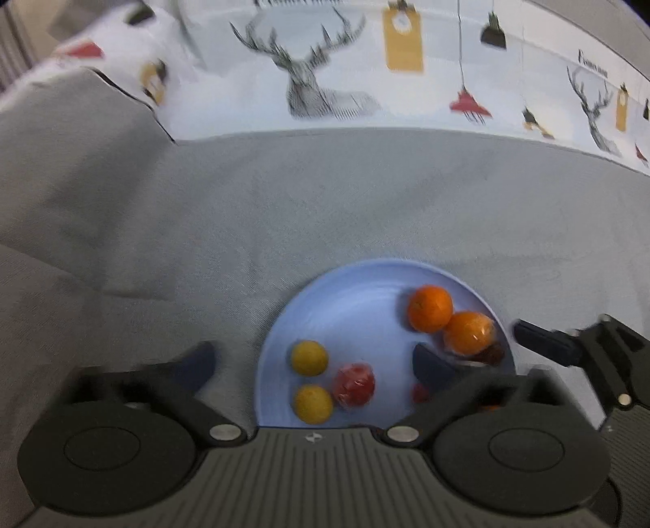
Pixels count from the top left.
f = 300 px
* **pixel (x=344, y=187) distance from lens:** 30.0 centimetres
* **closer to viewer pixel (x=442, y=494) vs pixel (x=490, y=110):** pixel (x=442, y=494)
* **range to pixel (x=564, y=292):** 24.4 centimetres
* **sensor-to-pixel (x=369, y=371) distance:** 19.2 centimetres
* **camera depth of pixel (x=452, y=424):** 6.1 centimetres
* **pixel (x=195, y=228) depth from viewpoint:** 26.6 centimetres
